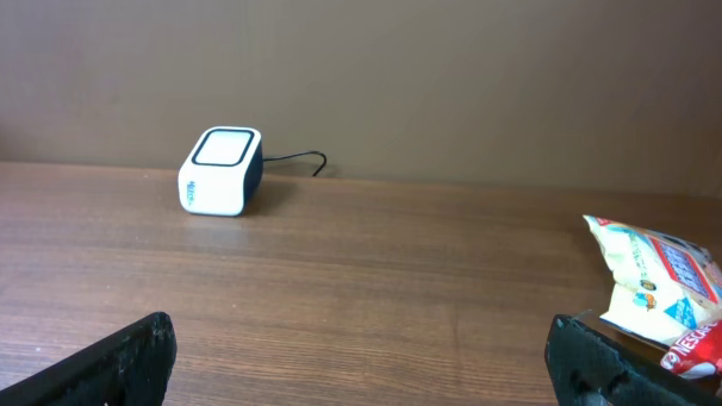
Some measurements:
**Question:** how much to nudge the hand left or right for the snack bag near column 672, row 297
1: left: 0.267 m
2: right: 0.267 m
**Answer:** 2: right: 0.267 m

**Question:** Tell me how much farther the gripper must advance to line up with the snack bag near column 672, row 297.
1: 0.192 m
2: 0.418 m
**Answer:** 1: 0.192 m

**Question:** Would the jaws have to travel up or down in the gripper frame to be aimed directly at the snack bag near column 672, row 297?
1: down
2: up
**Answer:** 1: down

